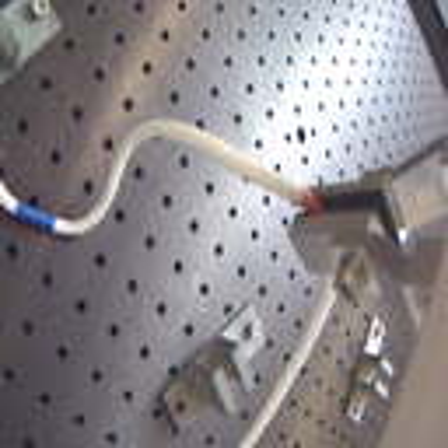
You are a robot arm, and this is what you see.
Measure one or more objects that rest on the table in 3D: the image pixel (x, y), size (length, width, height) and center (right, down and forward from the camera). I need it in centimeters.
gray metal bracket: [208, 379]; [9.0, 3.1, 2.9]; [0.0, 8.1, 25.9] cm

